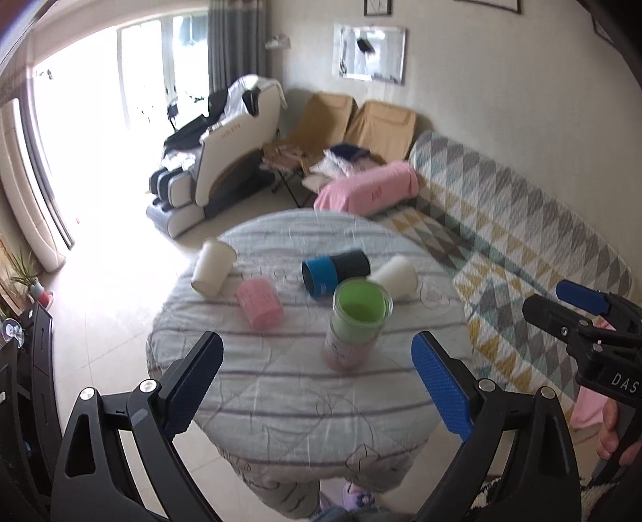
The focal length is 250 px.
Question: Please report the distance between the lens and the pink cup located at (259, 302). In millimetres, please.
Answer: 355 mm

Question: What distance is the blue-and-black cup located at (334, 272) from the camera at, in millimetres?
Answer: 403 mm

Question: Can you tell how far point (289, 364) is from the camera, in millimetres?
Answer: 338 mm

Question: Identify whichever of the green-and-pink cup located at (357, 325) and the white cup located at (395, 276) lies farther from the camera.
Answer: the white cup

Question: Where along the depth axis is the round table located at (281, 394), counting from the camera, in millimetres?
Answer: 303 mm

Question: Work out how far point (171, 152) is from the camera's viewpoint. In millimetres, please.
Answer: 1716 mm

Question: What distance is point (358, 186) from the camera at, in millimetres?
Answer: 1063 mm

